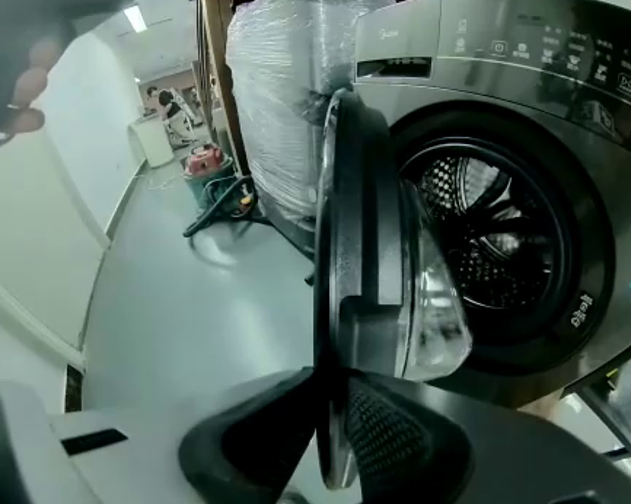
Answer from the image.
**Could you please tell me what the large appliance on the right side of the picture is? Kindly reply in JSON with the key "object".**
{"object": "washing machine"}

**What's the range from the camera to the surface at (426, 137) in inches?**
~12 in.

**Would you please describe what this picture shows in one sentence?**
A black two-fingered gripper is at the edge of the open door of a grey front-loading washing machine, with a plastic-wrapped item, a red and green machine with a hose, and a corridor with people in the background.

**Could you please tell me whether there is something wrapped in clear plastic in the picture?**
Yes, there is.

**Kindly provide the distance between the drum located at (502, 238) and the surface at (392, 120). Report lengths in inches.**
~23 in.

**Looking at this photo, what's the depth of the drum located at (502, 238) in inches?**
~23 in.

